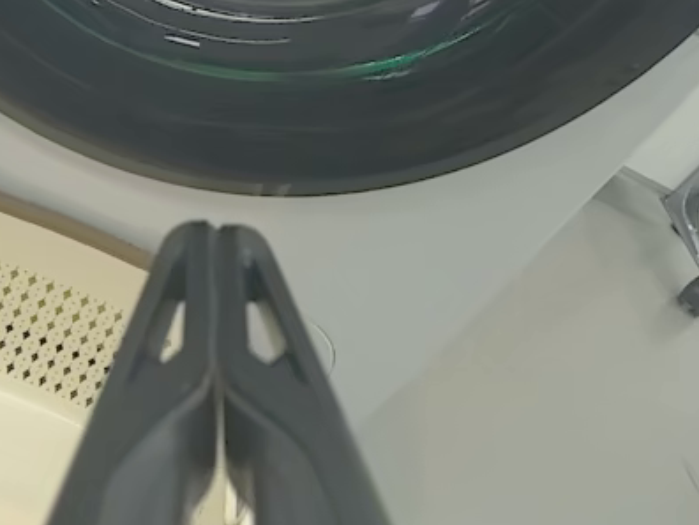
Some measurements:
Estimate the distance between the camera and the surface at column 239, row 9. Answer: 16.1 inches.
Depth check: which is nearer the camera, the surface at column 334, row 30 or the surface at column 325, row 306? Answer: The surface at column 334, row 30.
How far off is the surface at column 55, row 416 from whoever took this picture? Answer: 20.5 inches.
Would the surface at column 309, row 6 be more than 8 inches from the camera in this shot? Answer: Yes.
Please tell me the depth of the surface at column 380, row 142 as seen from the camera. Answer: 16.9 inches.
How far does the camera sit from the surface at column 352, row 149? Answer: 17.0 inches.
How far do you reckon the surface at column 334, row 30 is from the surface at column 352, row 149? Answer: 2.3 inches.
